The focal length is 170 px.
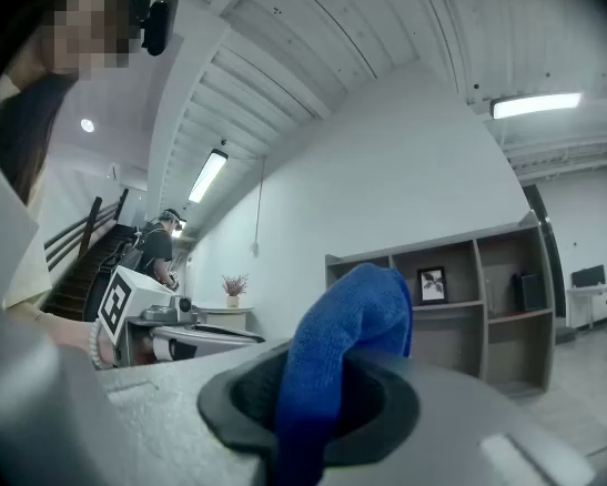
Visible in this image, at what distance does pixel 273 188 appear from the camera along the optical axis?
1.760 meters

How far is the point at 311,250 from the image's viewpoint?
1.149 m

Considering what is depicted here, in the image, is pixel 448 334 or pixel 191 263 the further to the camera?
pixel 191 263

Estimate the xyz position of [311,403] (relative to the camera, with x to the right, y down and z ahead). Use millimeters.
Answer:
(3, 74, 58)

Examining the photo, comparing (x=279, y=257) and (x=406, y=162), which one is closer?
(x=406, y=162)

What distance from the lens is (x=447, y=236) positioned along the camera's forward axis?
55.6 cm

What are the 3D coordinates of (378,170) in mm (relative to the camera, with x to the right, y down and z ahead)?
(449, -447, 921)

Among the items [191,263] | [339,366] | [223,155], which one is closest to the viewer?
[339,366]

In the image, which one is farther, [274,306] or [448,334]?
[274,306]

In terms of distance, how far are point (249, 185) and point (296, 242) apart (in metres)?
1.463

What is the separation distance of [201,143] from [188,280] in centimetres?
362.1

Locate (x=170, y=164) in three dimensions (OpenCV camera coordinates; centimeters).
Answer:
(-203.5, -122.6, 210.2)

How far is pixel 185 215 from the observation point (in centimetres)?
350.9

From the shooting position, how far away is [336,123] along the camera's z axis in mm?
1317

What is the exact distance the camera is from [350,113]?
1233 millimetres

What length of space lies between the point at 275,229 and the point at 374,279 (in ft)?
4.814

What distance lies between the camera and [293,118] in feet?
5.514

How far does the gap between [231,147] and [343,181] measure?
1.757 metres

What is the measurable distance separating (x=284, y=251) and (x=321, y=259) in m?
0.395

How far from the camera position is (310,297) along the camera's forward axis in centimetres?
105.2

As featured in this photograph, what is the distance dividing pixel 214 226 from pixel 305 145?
234.2 cm

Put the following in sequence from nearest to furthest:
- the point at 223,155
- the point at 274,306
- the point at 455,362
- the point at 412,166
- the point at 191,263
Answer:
1. the point at 455,362
2. the point at 412,166
3. the point at 274,306
4. the point at 223,155
5. the point at 191,263

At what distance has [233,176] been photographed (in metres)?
2.564
